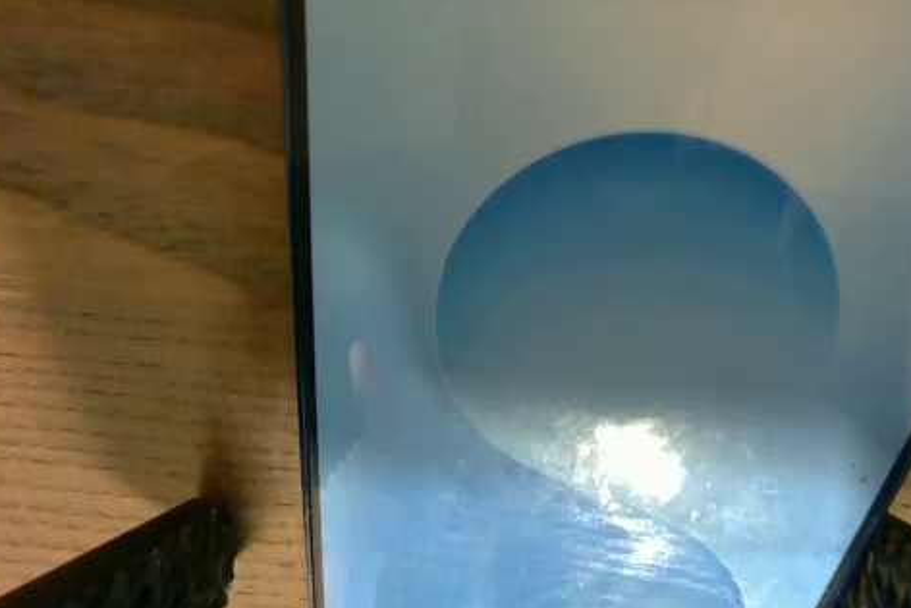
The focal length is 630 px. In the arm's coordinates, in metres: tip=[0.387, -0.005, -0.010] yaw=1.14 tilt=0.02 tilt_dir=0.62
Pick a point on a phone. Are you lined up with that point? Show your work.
Phone: pixel (678, 186)
Spot straight below the gripper: (529, 535)
Offset right in the picture ≈ 0.016 m
Offset up in the picture ≈ 0.055 m
Picture right, in the arm's axes = (cos(yaw), sin(yaw)) = (cos(1.14), sin(1.14)) = (0.418, 0.909)
Picture up, in the arm's axes = (-sin(yaw), cos(yaw)) = (-0.909, 0.418)
Move = offset right · picture right + offset up · picture up = 0.016 · (0.418, 0.909) + 0.055 · (-0.909, 0.418) = (-0.043, 0.038) m
New position = tip + move = (0.387, -0.005) + (-0.043, 0.038) = (0.344, 0.033) m
Length of the move = √((-0.043)² + 0.038²) = 0.057 m
Lined up (within 0.02 m)? 0.057 ≥ 0.02, so no
